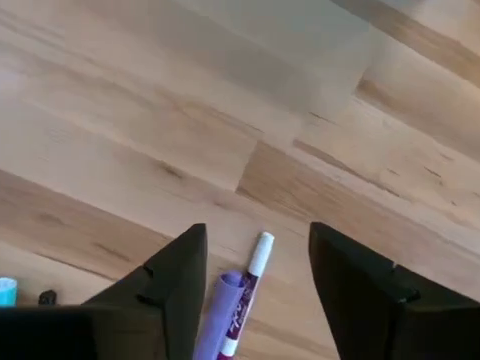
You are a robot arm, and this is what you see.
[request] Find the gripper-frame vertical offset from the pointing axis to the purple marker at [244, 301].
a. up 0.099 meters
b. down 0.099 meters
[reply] b.
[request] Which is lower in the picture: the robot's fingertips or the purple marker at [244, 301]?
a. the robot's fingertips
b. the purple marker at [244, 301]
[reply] b.
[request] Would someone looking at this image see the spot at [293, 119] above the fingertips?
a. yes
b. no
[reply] a.
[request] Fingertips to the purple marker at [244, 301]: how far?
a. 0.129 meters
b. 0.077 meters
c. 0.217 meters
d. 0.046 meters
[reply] a.
